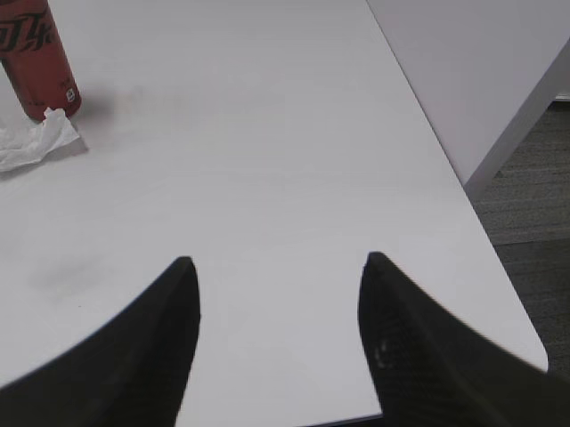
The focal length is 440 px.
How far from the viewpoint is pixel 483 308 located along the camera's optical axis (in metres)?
0.364

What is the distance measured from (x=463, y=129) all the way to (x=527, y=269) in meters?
1.050

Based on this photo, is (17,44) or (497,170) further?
(497,170)

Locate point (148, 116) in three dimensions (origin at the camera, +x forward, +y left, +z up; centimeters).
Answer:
(46.4, 14.7, 8.5)

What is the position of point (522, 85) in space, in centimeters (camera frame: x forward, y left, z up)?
(37.5, -20.0, 9.5)

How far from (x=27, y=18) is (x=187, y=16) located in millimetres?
253

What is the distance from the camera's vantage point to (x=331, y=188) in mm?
427

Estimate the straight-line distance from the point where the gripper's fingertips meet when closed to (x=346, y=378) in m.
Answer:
0.229

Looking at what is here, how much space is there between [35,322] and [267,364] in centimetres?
17.2

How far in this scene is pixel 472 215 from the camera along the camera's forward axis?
0.424 meters

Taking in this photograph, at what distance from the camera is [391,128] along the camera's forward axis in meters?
0.489

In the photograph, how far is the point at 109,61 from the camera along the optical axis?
20.18 inches

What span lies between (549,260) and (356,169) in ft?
3.829

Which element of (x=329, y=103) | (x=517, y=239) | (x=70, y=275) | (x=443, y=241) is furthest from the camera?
(x=517, y=239)

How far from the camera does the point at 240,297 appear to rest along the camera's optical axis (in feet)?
1.143

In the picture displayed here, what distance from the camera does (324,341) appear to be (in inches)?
13.15

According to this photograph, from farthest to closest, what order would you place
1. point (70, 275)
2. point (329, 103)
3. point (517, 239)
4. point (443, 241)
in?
point (517, 239) → point (329, 103) → point (443, 241) → point (70, 275)

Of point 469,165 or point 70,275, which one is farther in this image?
point 469,165

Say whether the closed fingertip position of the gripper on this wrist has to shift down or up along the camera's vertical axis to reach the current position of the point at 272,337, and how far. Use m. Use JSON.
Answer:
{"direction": "down", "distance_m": 0.081}

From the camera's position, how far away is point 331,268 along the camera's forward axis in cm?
37.1

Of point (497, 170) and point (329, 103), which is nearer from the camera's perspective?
point (497, 170)

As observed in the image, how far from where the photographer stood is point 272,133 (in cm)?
46.6

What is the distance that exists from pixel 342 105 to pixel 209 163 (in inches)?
6.85

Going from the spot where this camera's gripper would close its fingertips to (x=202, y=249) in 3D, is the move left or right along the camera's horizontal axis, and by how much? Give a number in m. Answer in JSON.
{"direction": "left", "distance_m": 0.071}

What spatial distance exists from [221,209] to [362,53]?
30.9cm

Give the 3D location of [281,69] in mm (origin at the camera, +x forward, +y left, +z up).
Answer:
(533, 6, 156)

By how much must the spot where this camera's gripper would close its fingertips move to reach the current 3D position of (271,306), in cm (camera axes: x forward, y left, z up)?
(22.5, 1.1, -6.1)
